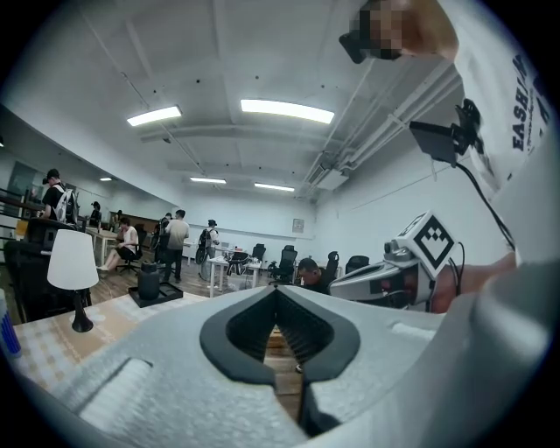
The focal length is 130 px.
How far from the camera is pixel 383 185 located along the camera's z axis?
1.968 metres

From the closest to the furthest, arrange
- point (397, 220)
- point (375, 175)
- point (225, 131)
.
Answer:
point (397, 220) → point (375, 175) → point (225, 131)

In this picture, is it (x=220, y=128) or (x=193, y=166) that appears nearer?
(x=220, y=128)

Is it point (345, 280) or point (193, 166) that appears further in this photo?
point (193, 166)

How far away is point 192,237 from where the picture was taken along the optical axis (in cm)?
464.1

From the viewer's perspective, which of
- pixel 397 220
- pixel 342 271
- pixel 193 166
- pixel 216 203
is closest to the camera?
pixel 397 220

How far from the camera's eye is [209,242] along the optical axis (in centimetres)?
334.3

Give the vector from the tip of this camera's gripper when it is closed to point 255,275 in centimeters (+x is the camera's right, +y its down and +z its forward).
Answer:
(-35.7, 86.2, 203.4)

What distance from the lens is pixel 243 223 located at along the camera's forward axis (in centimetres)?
502.6

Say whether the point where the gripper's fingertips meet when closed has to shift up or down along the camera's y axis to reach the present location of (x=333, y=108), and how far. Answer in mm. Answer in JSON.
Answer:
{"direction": "up", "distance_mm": 2120}

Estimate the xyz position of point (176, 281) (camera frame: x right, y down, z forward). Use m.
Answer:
(-2.311, 1.384, 2.472)

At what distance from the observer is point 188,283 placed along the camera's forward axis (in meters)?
2.546

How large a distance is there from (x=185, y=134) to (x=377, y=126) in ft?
13.399

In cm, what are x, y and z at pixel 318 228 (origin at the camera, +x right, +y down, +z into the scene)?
(160.6, 27.9, 496.1)

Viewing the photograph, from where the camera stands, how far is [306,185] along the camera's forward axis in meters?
4.401

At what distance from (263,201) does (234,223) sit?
142.5 cm

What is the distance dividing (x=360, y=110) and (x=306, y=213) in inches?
158.86

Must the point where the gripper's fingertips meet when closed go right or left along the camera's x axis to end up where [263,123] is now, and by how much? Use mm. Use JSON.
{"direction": "left", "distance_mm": 272}

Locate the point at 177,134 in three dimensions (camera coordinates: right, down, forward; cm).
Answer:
(-241.3, -212.9, 241.3)

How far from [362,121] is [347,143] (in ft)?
1.843

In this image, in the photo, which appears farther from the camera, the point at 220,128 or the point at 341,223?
the point at 341,223

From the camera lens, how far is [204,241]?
3.325 metres

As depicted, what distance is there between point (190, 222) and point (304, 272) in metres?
5.071

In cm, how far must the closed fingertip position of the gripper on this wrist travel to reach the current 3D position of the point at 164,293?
99.6

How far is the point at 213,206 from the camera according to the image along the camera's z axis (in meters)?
4.912

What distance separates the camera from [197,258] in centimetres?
323.3

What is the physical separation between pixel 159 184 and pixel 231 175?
2.413 m
